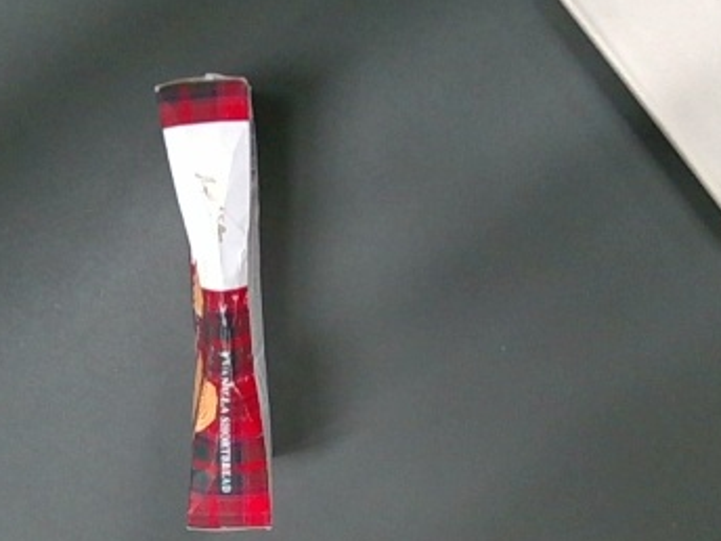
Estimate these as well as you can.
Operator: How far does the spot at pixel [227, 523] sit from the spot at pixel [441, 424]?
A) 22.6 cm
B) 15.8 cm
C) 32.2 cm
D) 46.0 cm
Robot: B
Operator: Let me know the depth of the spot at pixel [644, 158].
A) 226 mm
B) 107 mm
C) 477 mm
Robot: C
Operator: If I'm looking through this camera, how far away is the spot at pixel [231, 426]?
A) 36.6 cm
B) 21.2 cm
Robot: A
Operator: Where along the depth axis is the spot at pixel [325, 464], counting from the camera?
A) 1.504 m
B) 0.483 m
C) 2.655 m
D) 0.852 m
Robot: B
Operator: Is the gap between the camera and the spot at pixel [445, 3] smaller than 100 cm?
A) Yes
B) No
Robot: A
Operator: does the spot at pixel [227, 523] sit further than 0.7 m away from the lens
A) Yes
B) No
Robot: B
